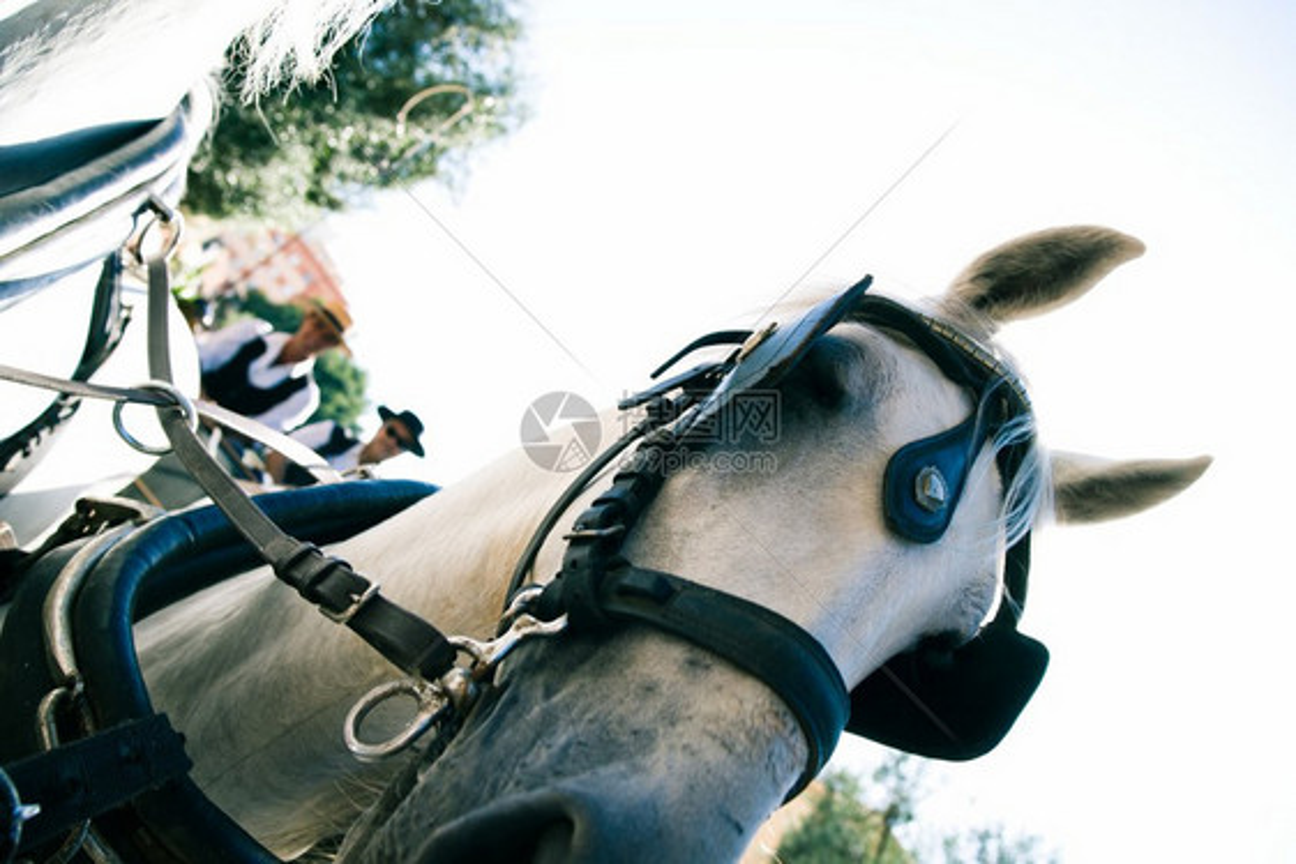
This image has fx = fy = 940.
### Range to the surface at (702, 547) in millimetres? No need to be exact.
664

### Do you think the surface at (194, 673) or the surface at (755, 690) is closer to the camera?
surface at (755, 690)

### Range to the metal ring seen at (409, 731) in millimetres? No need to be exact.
612

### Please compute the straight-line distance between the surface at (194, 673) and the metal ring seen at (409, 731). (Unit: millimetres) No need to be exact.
319

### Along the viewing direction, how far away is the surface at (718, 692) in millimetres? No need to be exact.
596

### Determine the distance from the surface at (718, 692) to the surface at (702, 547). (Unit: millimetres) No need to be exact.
108

